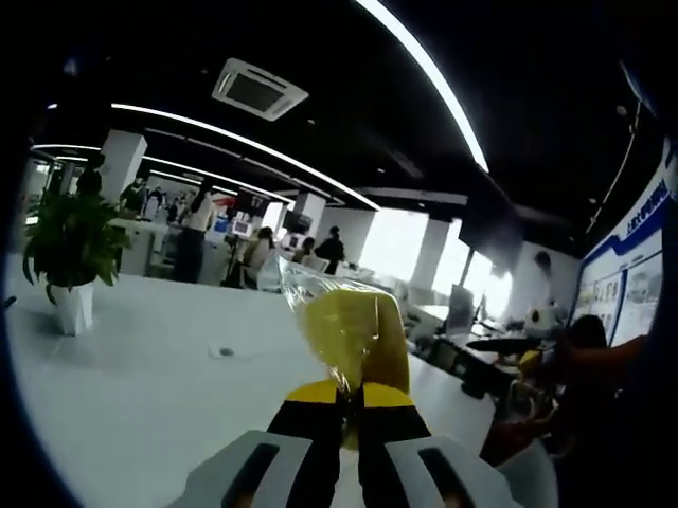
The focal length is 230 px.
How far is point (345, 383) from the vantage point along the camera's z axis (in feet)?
0.315

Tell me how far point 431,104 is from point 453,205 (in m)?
2.290

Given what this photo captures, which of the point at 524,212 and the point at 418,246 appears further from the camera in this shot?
the point at 418,246

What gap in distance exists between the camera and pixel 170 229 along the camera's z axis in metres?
2.196

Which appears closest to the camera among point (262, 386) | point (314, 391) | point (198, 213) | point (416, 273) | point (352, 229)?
point (314, 391)

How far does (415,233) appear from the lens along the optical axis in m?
4.233

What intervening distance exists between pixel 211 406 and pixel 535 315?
0.612 m

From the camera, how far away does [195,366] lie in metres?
0.355

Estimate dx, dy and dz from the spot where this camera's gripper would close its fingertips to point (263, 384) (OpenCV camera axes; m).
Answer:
(-0.180, 0.186, 0.281)

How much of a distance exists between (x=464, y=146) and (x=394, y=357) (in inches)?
110.16

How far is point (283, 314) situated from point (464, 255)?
11.708 ft

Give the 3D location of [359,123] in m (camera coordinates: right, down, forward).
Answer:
(0.117, -1.832, 2.315)

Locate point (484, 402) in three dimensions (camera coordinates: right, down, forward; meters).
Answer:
(0.435, 0.421, 0.537)

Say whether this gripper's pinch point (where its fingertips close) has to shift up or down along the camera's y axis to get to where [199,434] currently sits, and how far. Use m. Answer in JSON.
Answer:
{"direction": "down", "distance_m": 0.195}

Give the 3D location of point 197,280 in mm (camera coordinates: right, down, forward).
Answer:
(-1886, 107, 2311)

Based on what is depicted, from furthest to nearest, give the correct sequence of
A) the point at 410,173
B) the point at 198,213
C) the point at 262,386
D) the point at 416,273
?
the point at 416,273 → the point at 410,173 → the point at 198,213 → the point at 262,386

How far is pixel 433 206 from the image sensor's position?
400.7 cm

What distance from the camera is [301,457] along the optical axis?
0.148 ft

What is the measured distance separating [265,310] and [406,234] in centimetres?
394.5

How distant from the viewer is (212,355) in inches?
16.57

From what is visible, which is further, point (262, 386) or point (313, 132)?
point (313, 132)

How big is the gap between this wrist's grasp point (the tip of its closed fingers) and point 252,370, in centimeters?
41.6

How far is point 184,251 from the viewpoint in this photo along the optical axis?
6.808ft

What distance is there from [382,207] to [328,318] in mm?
4944

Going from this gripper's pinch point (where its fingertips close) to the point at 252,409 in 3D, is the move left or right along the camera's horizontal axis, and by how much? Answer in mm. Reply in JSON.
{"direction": "left", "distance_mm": 175}

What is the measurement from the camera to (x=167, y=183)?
381.0 cm

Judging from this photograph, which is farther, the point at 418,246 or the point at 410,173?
the point at 418,246
